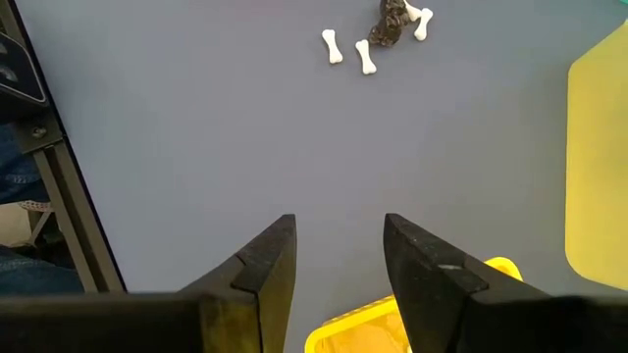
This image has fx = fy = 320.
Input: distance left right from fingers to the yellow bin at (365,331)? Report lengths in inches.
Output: right 0.9 in
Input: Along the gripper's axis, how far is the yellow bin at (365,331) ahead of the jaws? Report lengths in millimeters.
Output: 58 mm
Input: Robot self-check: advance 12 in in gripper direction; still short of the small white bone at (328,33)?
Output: no
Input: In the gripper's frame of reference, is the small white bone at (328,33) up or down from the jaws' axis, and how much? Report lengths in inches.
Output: up 2.8 in
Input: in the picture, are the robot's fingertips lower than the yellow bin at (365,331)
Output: no
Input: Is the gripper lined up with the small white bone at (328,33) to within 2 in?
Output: no
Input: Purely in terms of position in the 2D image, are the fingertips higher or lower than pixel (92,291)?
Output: higher
